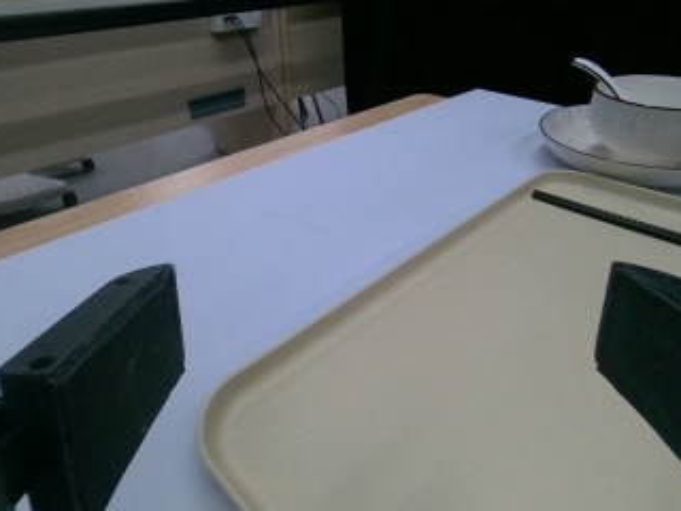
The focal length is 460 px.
the camera and the spot at pixel <388, 35> less than 200 centimeters apart? (yes/no)
yes
depth from camera for the spot at pixel <543, 107>
A rough figure will do.
60 centimeters
which is nearer, the spot at pixel <494, 456> or the spot at pixel <260, 116>
the spot at pixel <494, 456>
Compare the depth of the spot at pixel <513, 467> and the spot at pixel <377, 113>; which is closer to the camera?
the spot at pixel <513, 467>
Depth of the spot at pixel <652, 316> from the viewer? A rough figure will do.
8 centimeters
